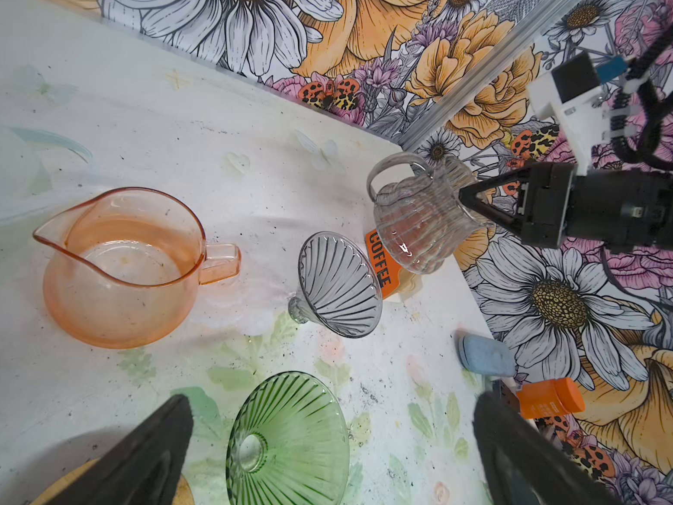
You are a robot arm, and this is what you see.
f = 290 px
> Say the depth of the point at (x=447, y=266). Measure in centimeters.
The photo places the point at (x=447, y=266) at a depth of 66 centimetres.
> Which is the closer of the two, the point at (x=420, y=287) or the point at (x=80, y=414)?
Of the point at (x=420, y=287) and the point at (x=80, y=414), the one in front from the camera's view is the point at (x=80, y=414).
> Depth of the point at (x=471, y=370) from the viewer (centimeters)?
Seen from the camera, the point at (x=471, y=370) lies at a depth of 51 centimetres.
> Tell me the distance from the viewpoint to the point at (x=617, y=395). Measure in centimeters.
From where the picture was taken, the point at (x=617, y=395) is about 56 centimetres away.
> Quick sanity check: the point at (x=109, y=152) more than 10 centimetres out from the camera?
Yes.
